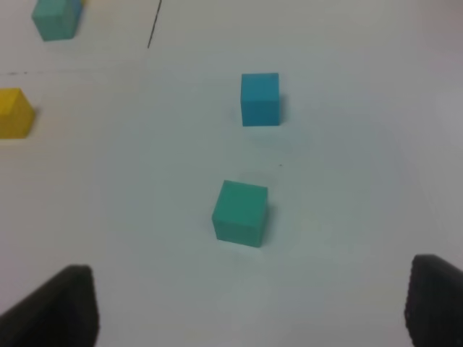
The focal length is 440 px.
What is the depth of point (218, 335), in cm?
34.6
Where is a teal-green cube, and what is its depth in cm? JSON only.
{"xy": [240, 213], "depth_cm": 36.4}
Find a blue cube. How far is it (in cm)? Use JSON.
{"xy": [260, 99], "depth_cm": 45.0}
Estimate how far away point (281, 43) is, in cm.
57.2
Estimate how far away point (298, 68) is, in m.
0.540
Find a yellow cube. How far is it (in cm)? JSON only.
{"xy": [14, 113], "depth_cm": 47.9}
